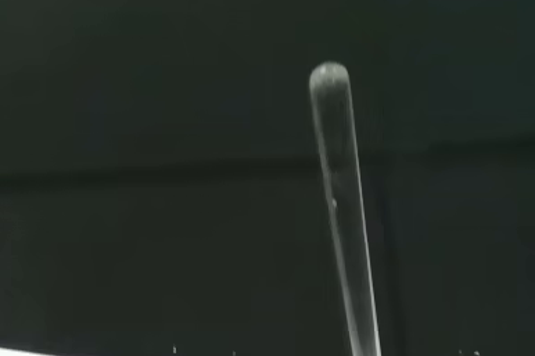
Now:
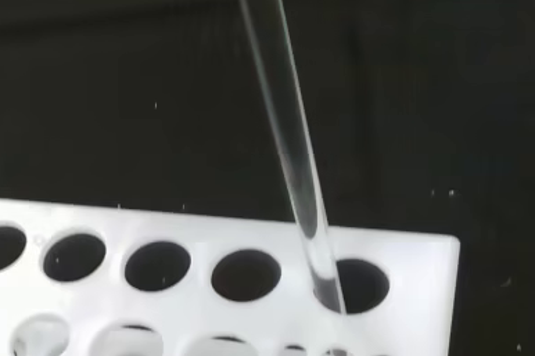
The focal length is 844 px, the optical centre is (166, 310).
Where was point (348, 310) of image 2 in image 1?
out of view
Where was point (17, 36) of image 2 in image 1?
[82, 185]
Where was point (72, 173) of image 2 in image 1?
[133, 316]
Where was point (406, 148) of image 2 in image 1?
[436, 309]
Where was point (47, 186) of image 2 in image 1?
[110, 327]
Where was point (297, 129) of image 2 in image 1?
[370, 351]
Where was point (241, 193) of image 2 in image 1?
[288, 343]
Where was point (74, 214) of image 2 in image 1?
out of view
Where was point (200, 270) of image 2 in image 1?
out of view
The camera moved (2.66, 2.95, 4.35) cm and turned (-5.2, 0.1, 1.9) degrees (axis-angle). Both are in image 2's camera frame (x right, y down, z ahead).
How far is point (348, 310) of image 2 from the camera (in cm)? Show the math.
In image 1: out of view, so can't triangulate
Estimated depth ≈ 24.8 cm
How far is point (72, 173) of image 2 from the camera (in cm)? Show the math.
In image 1: (133, 316)
Lens distortion: small
With the camera's turn undone = (133, 316) rotated by (5.2, -0.1, -1.9) degrees = (130, 240)
Disparity in y = 240 - 173 = 67 px
Pixels from centre = 240 - 310 = -70 px
Depth = (focal length * move down - pixels from centre * move ahead) / disparity = (844 * 2.95 - (-70) * 4.35) / 67 = (2489.8 - (-304.5)) / 67 = 2794.3 / 67 = 41.7 cm
